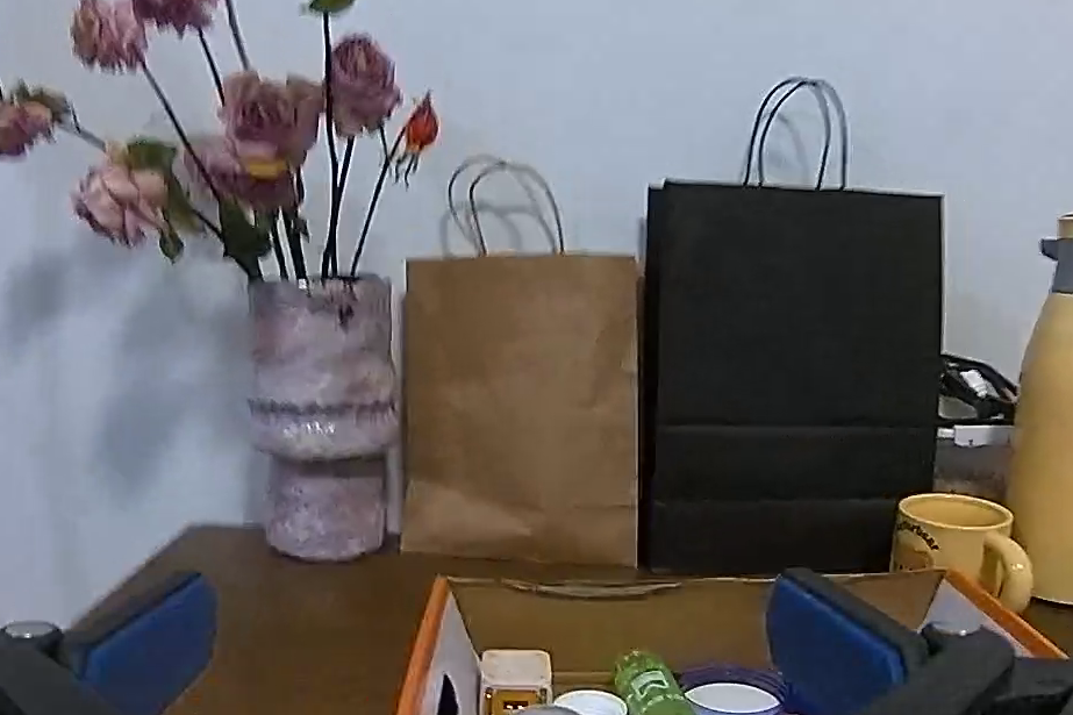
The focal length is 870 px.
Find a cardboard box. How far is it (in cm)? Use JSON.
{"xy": [695, 623], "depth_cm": 50.4}
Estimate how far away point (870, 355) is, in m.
0.682
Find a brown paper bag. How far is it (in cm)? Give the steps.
Location: (521, 350)
Opposite edges: (404, 361), (637, 364)
Span in the image = sqrt((637 - 404)^2 + (364 - 361)^2) = 233 px
Physical span: about 20.7 cm
Depth = focal length * physical span / span in the image = 870 * 20.7 / 233 = 77.3 cm
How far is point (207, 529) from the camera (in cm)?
80.0
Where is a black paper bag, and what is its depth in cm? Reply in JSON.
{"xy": [792, 314], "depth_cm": 68.7}
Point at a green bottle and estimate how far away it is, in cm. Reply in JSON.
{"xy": [663, 713], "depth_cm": 42.4}
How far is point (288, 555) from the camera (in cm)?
73.7
